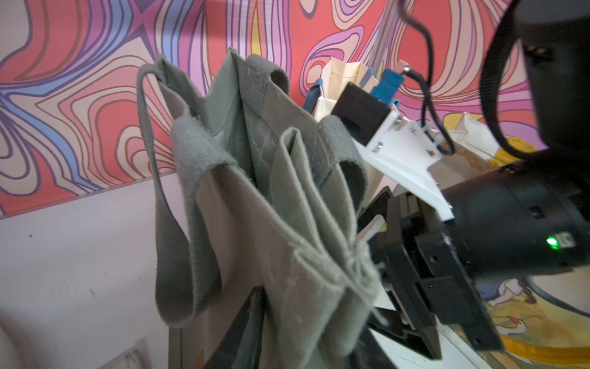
**Checking: how far is pixel (418, 320) from my camera right now? Roughly is fine. Don't use digits.**
Twelve centimetres.

**Pixel (308, 178) and pixel (103, 267): how much farther off is the second one? Roughly is fine. Don't use digits.**
Twenty-four centimetres.

**the camera and pixel (419, 272) more than 6 centimetres apart? Answer yes or no.**
Yes.

**From this vantage point, how far off is pixel (103, 92)? Roughly is fine. Don't use digits.**
Thirty-seven centimetres.

